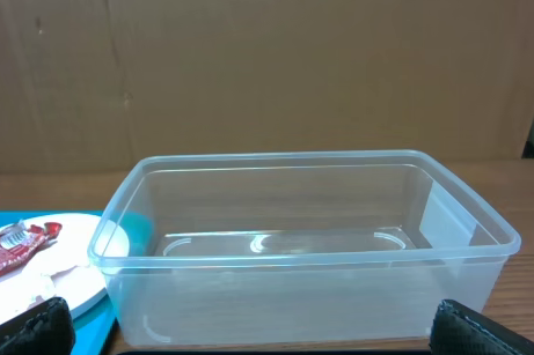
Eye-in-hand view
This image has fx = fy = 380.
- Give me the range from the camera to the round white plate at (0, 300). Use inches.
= 13.7
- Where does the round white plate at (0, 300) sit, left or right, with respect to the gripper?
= left
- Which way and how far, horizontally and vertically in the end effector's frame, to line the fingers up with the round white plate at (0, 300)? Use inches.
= left: 9.2, down: 6.8
